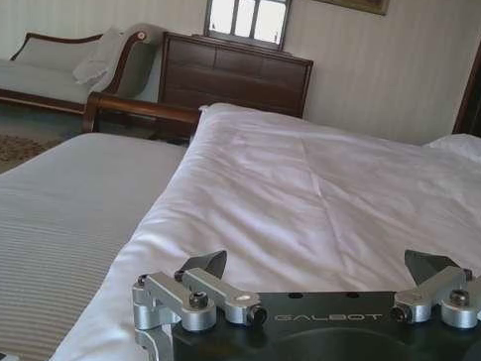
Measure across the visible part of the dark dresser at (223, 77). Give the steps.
True size ≈ 112.3 cm
Opposite edges: (162, 66), (306, 92)
Apparent size = √((306 - 162)² + (92 - 66)²) = 146 px
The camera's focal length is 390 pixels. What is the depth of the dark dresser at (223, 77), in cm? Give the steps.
Depth = focal length × true size / apparent size = 390 × 112.3 / 146 = 300.0 cm
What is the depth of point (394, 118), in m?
3.739
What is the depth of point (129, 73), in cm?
282.7
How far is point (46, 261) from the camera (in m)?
0.703
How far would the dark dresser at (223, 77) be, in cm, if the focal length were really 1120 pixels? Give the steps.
Depth = focal length × true size / apparent size = 1120 × 112.3 / 146 = 861.5 cm
